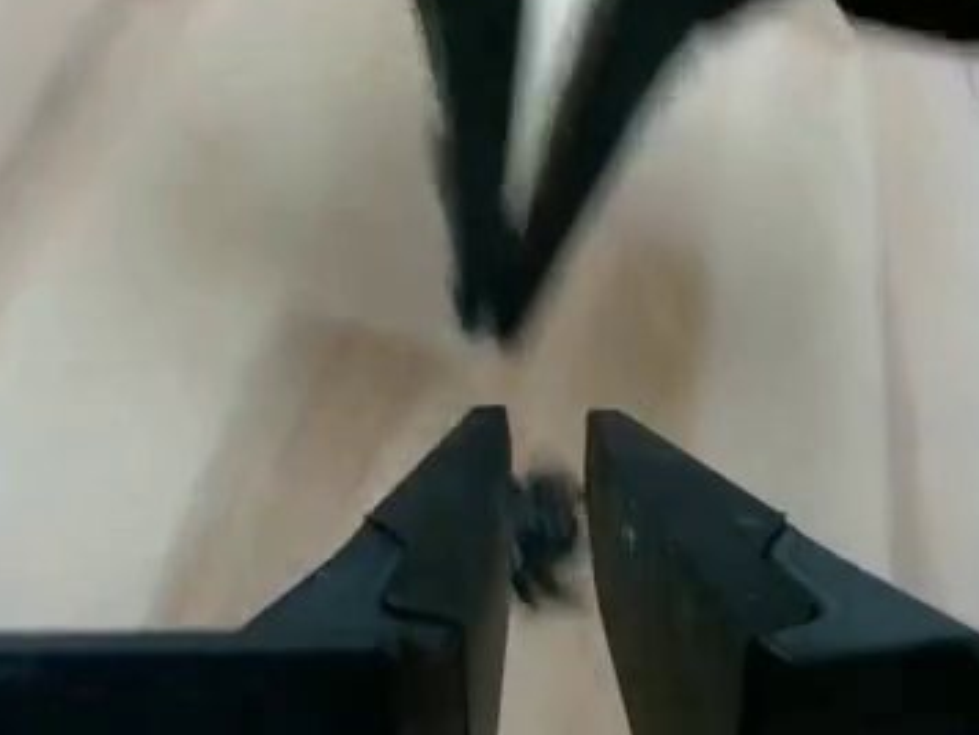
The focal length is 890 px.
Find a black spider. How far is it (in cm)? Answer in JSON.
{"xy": [545, 494], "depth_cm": 16.4}
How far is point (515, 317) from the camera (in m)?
0.14
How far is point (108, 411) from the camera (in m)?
0.15
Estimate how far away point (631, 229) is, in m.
0.20
